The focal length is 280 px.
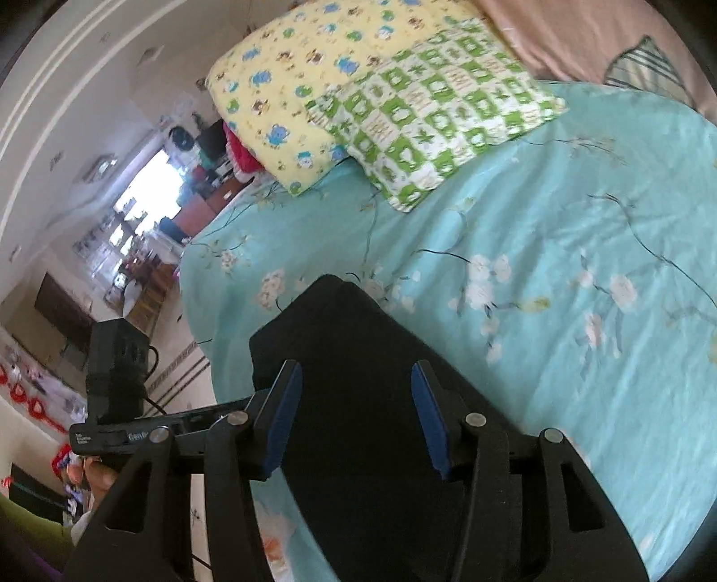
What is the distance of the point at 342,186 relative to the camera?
44.4 cm

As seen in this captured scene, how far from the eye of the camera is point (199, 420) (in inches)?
6.43

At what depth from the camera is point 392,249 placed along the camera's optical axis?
0.29m

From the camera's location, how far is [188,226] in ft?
7.29

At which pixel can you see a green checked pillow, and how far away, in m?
(429, 120), 0.302 m

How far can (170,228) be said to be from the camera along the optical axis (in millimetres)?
2920

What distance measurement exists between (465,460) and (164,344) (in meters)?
3.36

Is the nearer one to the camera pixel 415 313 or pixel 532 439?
pixel 532 439

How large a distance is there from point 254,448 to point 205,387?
2.00 m

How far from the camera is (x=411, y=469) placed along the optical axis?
137mm

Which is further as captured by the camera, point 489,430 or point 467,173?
point 467,173

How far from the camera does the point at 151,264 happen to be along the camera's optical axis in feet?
10.73

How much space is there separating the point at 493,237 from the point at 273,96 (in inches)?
15.62

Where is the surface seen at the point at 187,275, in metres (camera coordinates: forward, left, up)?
(0.437, 0.310, 0.039)

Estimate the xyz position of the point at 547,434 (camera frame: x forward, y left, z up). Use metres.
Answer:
(0.062, -0.060, -0.043)

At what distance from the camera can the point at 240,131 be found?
361 mm

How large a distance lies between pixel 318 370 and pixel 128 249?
14.581 feet
